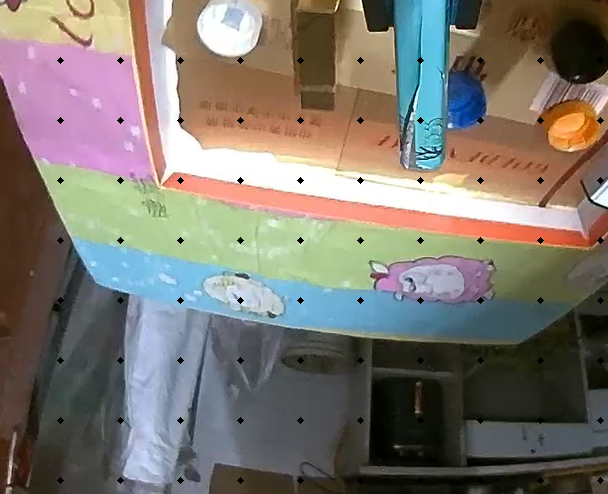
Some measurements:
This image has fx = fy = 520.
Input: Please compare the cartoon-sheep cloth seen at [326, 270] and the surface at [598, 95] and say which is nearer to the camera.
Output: surface at [598, 95]
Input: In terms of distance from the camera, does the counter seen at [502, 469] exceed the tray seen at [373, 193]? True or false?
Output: True.
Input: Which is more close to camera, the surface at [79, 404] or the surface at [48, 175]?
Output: surface at [48, 175]
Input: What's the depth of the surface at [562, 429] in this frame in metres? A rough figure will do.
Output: 1.6
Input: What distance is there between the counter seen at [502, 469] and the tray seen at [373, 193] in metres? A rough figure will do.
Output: 1.5
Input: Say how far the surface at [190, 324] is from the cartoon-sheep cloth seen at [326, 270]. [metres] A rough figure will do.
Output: 1.1
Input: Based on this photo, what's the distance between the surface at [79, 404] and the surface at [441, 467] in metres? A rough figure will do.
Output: 1.2
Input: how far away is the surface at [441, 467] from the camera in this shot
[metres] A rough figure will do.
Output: 1.5
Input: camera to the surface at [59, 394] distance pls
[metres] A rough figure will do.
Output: 1.4
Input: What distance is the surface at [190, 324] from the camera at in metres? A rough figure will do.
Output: 1.5
